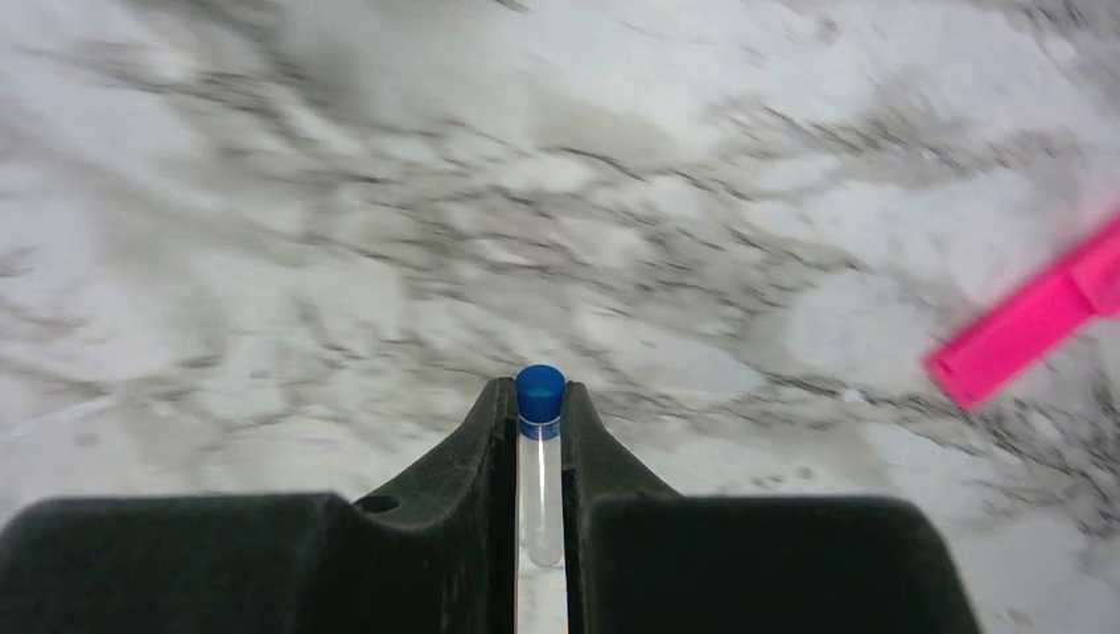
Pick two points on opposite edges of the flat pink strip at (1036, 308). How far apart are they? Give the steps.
Actual size ≈ 2.5 cm
Edge pixels: (1019, 285), (1061, 341)
Apparent size = sqrt((1061 - 1019)^2 + (341 - 285)^2) = 70 px
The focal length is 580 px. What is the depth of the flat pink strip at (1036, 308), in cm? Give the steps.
Distance from the camera = focal length * actual size / apparent size = 580 * 2.5 / 70 = 20.7 cm
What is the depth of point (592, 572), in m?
0.032
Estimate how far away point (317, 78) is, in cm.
19.8
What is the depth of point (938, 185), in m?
0.202
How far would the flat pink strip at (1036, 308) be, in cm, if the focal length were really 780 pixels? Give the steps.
Distance from the camera = focal length * actual size / apparent size = 780 * 2.5 / 70 = 27.9 cm
